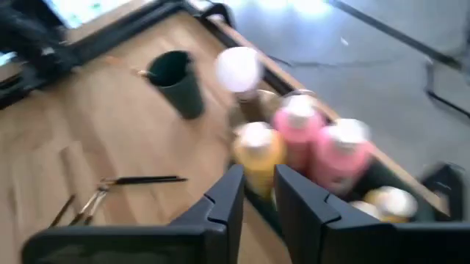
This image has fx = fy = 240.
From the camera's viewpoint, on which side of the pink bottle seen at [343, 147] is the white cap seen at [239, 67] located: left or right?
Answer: left
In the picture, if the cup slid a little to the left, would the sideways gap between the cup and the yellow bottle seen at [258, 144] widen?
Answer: yes
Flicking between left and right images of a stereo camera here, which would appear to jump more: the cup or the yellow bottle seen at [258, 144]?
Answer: the yellow bottle
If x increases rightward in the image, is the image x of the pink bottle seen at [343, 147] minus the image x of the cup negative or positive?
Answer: positive
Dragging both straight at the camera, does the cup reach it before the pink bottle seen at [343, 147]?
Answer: no
